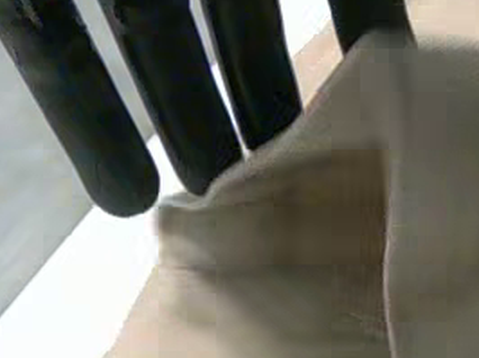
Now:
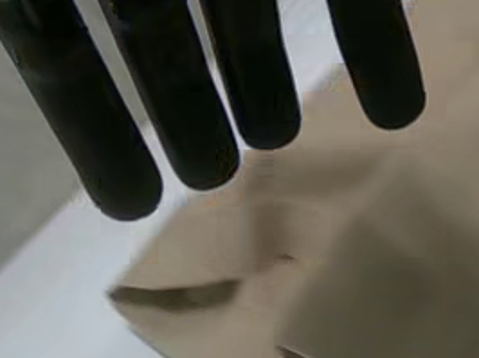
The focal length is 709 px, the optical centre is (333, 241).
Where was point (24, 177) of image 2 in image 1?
out of view
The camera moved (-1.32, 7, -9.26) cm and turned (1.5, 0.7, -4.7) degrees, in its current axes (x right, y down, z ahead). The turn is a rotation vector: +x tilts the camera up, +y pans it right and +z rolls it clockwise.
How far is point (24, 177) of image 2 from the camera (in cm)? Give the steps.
Same point in image 1: out of view, so can't triangulate
Depth ≈ 68.4 cm
